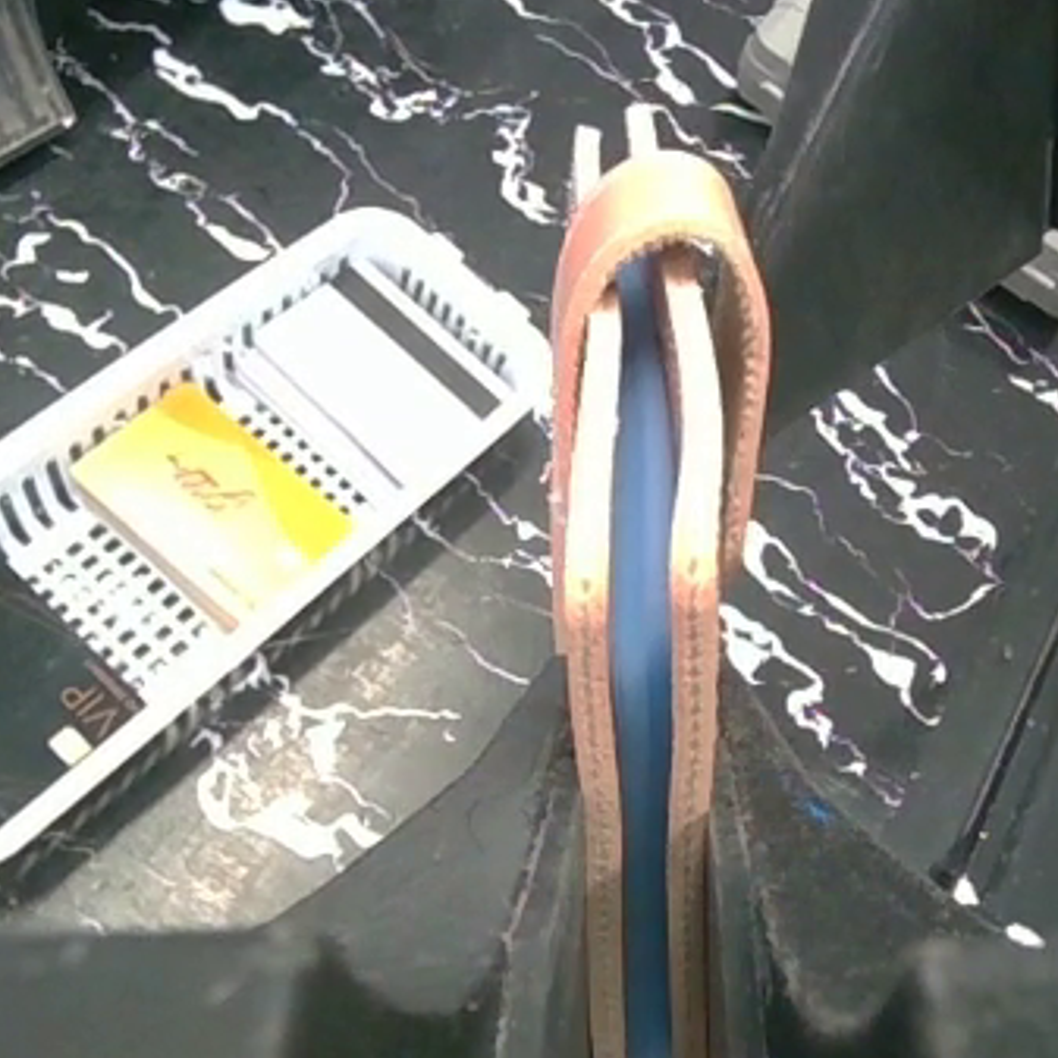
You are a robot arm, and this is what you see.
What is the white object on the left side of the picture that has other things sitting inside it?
It is a white plastic basket with slotted sides.
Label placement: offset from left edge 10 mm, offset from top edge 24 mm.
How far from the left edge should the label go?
10 mm
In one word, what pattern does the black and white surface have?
Marble
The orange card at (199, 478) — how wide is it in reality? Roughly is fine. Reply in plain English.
Approximately 2 in.
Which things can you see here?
A basket, cards, a brown stitched item, gripper fingers, a marble-patterned surface
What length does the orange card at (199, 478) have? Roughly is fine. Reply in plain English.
Around 3 in long.
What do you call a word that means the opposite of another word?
An antonym
